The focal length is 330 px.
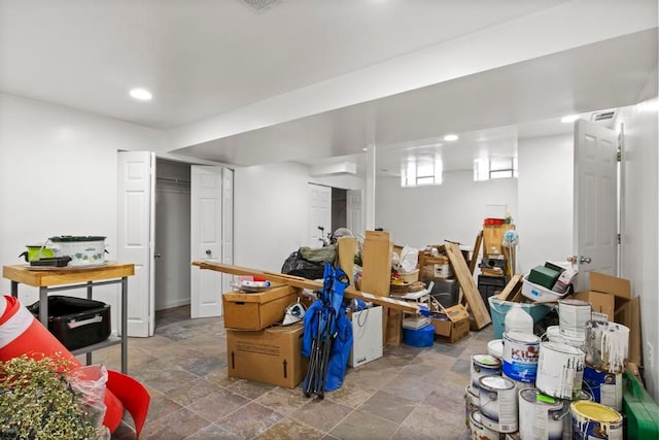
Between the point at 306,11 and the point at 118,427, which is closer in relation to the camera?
the point at 118,427

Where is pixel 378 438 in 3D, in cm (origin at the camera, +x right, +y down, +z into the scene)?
(30, 136, 204)

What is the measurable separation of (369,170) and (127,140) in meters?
2.94

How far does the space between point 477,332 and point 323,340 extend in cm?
251

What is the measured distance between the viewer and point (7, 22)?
6.48ft

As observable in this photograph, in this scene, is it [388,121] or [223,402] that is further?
[388,121]

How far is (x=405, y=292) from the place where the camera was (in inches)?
144

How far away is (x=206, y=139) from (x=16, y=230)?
1963mm

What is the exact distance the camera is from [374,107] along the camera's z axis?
104 inches

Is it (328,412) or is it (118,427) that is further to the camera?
(328,412)

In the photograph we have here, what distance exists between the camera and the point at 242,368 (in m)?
2.78

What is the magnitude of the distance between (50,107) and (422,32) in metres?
3.63

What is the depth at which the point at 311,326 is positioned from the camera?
8.68 ft

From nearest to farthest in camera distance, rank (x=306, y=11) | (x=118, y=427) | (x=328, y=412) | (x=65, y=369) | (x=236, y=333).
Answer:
1. (x=65, y=369)
2. (x=118, y=427)
3. (x=306, y=11)
4. (x=328, y=412)
5. (x=236, y=333)

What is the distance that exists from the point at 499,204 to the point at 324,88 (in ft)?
16.9

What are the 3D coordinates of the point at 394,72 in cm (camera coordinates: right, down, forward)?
(47, -107, 237)

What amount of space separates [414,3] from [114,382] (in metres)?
2.41

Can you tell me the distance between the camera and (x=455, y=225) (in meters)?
7.12

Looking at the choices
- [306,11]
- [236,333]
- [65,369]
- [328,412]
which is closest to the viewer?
[65,369]

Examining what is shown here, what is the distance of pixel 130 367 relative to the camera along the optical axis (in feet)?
9.93

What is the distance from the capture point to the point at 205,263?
10.4ft

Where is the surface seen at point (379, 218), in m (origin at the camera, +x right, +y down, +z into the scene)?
(1.28, -0.03, 8.39)

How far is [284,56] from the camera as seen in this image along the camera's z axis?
7.73 ft
